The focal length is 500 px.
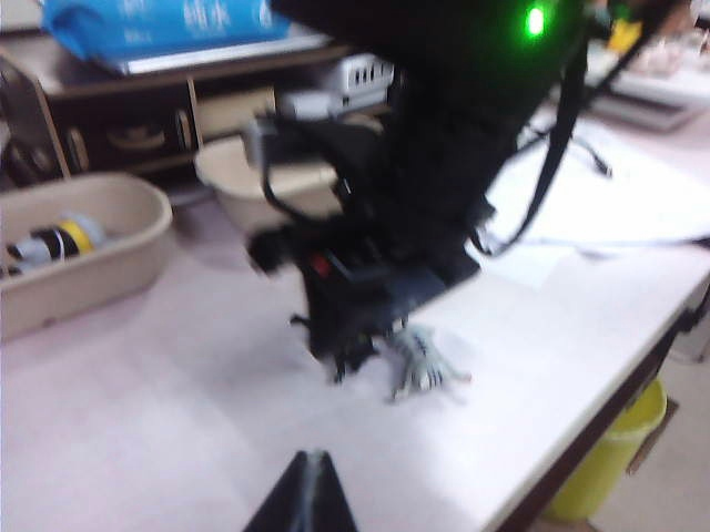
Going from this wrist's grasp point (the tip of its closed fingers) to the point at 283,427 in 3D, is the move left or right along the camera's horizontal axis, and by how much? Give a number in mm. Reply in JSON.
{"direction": "left", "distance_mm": 32}

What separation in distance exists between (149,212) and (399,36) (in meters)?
0.26

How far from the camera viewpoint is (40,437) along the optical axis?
0.820 ft

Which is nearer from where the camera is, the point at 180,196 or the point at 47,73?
the point at 47,73

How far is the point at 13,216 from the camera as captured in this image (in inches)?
13.65

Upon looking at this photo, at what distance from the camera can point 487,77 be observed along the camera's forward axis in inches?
6.89

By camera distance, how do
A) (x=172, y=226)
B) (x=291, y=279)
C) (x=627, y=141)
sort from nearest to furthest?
1. (x=291, y=279)
2. (x=172, y=226)
3. (x=627, y=141)

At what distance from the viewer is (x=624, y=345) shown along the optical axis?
0.32 metres

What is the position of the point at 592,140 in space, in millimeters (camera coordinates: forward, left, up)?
(606, -274, 153)

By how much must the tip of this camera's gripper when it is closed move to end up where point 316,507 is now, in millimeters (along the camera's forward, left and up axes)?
(-13, -2, -1)

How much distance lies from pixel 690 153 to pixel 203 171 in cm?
53.7

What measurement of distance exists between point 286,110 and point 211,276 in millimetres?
211

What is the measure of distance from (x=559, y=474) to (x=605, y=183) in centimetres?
30.5

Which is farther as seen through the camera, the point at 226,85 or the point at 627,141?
the point at 627,141

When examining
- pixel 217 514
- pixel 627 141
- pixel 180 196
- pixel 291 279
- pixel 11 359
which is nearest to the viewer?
pixel 217 514

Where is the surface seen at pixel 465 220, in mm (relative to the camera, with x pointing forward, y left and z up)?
(218, -44, 21)

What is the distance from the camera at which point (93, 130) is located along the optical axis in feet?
1.20

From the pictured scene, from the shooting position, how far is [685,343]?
4.515 ft

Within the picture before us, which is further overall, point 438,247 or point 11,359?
point 11,359

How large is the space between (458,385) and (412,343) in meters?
0.04

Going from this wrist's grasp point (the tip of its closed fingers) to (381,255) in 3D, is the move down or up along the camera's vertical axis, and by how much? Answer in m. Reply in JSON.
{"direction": "up", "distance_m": 0.043}

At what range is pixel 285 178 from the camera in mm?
472

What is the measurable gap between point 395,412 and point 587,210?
0.983ft

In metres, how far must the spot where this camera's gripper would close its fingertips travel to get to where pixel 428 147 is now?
0.14

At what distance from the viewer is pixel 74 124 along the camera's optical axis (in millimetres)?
355

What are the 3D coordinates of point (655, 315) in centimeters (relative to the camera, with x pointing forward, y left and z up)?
(34.4, -19.7, -3.3)

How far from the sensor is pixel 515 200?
1.562 feet
